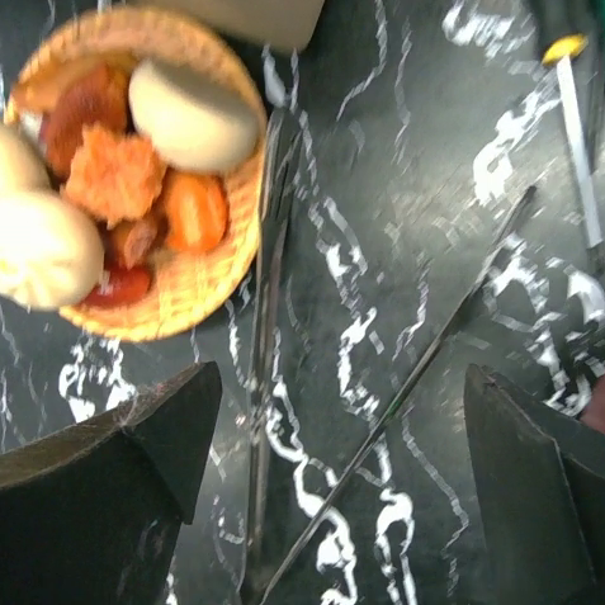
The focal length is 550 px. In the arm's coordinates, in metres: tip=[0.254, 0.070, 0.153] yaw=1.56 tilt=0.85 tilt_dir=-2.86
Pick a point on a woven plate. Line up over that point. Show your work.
Woven plate: pixel (154, 32)
Going straight down, the gripper lands at: (432, 325)
Gap right in the image ≈ -0.142 m
Gap up in the image ≈ 0.152 m
Image right, in the arm's axes = (cos(yaw), sin(yaw)) = (cos(1.56), sin(1.56)) = (0.011, 1.000)
Image up, in the arm's axes = (-sin(yaw), cos(yaw)) = (-1.000, 0.011)
Move = gap right × image right + gap up × image up = -0.142 × (0.011, 1.000) + 0.152 × (-1.000, 0.011) = (-0.154, -0.140) m
Goal = tip + move = (0.254, 0.070) + (-0.154, -0.140) = (0.100, -0.070) m
Distance to move = √((-0.154)² + (-0.140)²) = 0.208 m
Already lined up (within 0.02 m)? 0.208 ≥ 0.02, so no
